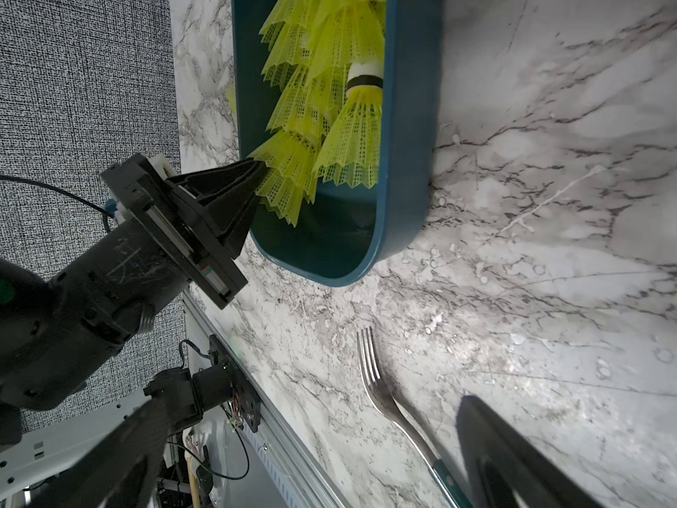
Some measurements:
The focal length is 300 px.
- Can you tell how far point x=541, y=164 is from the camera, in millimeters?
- approx. 163 mm
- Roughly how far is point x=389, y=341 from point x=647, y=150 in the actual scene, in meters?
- approx. 0.183 m
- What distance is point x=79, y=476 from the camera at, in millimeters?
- approx. 62 mm
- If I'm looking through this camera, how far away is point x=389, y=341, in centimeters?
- approx. 25.7 cm
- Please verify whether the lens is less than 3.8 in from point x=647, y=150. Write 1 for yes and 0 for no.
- 0
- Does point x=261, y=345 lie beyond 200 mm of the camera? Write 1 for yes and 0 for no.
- 1
